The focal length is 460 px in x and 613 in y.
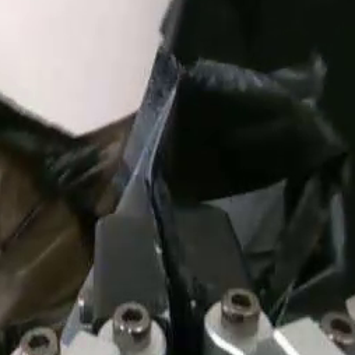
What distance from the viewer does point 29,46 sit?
0.485 m

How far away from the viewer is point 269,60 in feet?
1.316

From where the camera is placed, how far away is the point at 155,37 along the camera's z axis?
0.453 m

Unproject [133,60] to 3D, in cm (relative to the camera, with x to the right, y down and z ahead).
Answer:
(-4.7, -9.0, 46.8)

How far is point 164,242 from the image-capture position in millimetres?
115

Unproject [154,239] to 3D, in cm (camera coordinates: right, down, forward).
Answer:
(-0.6, 1.2, 11.5)

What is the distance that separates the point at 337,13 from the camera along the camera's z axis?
0.379 metres

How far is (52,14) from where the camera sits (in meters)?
0.466

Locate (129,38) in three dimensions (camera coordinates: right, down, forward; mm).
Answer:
(-50, -105, 459)

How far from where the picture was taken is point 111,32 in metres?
0.461

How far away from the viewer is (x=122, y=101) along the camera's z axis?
1.604 feet

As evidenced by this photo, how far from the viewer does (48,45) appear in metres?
0.480
